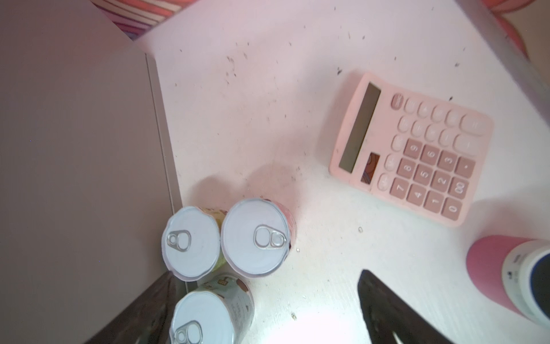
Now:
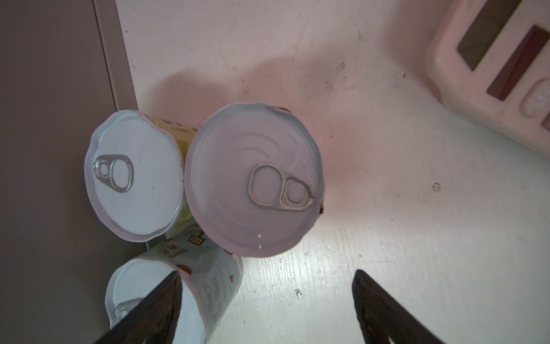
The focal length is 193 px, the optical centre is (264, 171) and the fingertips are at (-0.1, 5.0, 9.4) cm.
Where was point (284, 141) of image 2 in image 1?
[269, 214]
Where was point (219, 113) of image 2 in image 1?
[237, 204]
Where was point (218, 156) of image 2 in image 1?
[238, 225]
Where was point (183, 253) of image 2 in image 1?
[217, 289]
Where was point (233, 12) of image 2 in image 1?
[238, 144]
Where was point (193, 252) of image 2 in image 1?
[222, 288]
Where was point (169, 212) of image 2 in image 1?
[211, 260]
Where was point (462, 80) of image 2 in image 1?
[347, 178]
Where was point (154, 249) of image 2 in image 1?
[201, 286]
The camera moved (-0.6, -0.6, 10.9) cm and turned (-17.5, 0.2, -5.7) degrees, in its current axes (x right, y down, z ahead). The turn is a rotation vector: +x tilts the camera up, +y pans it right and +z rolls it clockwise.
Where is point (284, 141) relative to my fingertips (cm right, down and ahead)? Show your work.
In image 1: (269, 214)
Lens distortion: small
With the camera's turn undone = (269, 214) rotated by (17.5, -0.2, 5.7) degrees = (267, 155)
Parallax in x = 267 - 284 = -17 px
Pixels from centre = 267 - 264 = 3 px
Depth = (focal length * move right - pixels from centre * move ahead) / parallax = (193 * (-0.6) - 3 * 10.9) / (-17) = (-115.8 - 32.7) / (-17) = -148.5 / (-17) = 8.7 cm
Right of the camera = (x - centre x) * depth / focal length = (284 - 264) * 8.7 / 193 = 0.9 cm
Down from the camera = (y - centre y) * depth / focal length = (141 - 171) * 8.7 / 193 = -1.4 cm
Offset = (right, down, depth) - fingertips = (0.9, -1.4, 8.7) - (-0.1, 5.0, 9.4) = (1.0, -6.4, -0.7) cm
Between the fingers? no
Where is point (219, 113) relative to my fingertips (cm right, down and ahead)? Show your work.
In image 1: (237, 204)
Lens distortion: small, but non-square pixels can throw off triangulation
Depth by eye ≈ 9.9 cm
Right of the camera ≈ -2.3 cm
Down from the camera ≈ -2.8 cm
Offset = (right, down, depth) - fingertips = (-2.3, -2.8, 9.9) - (-0.1, 5.0, 9.4) = (-2.2, -7.8, 0.5) cm
Between the fingers? no
